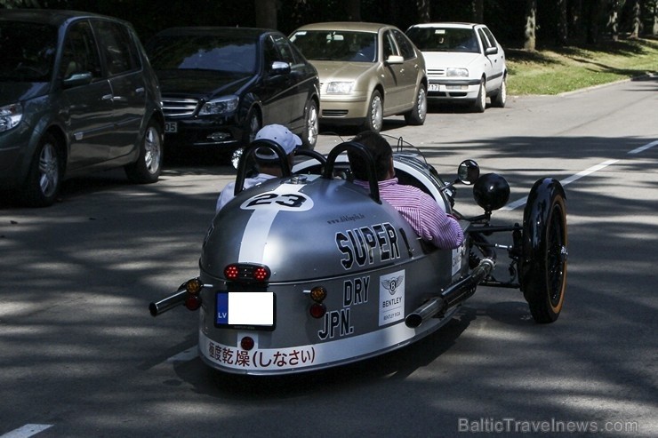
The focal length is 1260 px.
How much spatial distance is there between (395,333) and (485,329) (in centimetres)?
138

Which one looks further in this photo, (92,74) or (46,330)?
(92,74)

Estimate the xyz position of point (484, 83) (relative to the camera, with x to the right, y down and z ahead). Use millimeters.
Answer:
(3049, -2673, 24781)

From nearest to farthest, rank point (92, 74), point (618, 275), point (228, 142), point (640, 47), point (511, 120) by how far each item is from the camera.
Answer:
point (618, 275) → point (92, 74) → point (228, 142) → point (511, 120) → point (640, 47)

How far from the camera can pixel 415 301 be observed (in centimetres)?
635

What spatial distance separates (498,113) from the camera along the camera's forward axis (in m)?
25.1

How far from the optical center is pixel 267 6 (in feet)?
78.3

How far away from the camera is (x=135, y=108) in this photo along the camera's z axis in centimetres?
1366

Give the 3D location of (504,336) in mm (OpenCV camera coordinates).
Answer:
(1002, 670, 7195)

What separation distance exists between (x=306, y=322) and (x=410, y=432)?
28.1 inches

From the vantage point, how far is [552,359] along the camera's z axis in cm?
668

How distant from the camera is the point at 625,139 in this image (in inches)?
754

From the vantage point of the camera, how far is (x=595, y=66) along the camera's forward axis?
147ft

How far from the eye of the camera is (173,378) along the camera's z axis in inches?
247

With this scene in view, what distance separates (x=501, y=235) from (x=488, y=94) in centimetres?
1565

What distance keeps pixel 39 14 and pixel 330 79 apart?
24.6 feet

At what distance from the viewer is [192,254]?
9641mm

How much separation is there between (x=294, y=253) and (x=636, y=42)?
200 ft

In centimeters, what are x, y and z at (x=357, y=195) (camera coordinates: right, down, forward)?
(14, -12, 621)

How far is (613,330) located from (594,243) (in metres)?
2.89

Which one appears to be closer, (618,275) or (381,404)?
(381,404)

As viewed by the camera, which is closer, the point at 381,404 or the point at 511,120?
the point at 381,404

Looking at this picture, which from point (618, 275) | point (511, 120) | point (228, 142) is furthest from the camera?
point (511, 120)
